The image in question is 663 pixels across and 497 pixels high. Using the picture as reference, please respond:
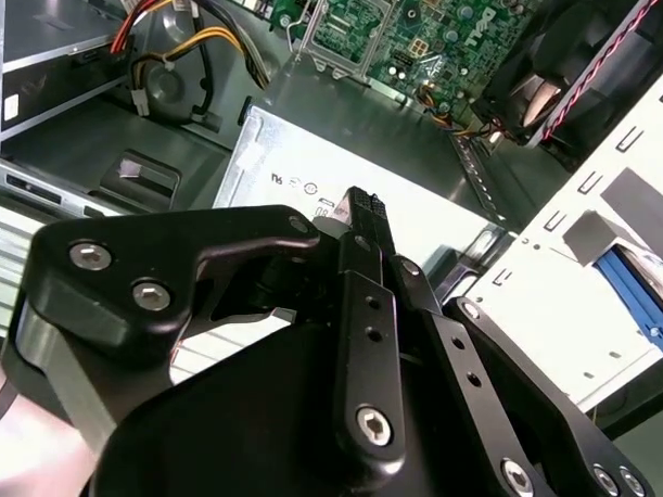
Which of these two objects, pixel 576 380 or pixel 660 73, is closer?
pixel 660 73

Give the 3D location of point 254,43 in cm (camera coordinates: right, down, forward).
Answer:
(-5.7, -15.1, 31.4)

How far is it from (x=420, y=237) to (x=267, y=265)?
0.13m

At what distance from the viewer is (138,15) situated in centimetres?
26.3

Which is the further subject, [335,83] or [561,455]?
[335,83]

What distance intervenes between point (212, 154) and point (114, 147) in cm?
7.4

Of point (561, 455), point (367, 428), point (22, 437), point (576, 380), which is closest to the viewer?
point (367, 428)

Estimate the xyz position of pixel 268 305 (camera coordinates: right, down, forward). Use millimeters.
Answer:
(-16, 14, 108)

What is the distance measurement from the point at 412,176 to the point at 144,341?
0.17 m

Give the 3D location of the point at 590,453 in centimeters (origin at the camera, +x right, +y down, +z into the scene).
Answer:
(5.0, 3.9, 8.2)

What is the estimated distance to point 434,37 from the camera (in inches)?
11.57

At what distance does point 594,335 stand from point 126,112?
50.7 cm

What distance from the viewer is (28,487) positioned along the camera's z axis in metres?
0.37

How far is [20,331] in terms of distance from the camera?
0.07m

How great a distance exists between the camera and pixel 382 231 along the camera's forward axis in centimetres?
14.1

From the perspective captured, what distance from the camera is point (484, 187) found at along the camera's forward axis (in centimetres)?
25.7

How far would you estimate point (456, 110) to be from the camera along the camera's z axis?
1.055 feet

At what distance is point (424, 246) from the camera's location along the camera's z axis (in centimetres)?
22.6

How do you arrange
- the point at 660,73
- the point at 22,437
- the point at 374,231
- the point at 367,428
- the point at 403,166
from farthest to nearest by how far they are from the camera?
the point at 22,437
the point at 403,166
the point at 660,73
the point at 374,231
the point at 367,428

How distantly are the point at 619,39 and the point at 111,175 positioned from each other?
0.23m

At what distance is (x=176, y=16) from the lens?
1.005 ft

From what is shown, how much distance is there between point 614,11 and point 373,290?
0.18 m

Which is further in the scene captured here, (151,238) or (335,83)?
(335,83)
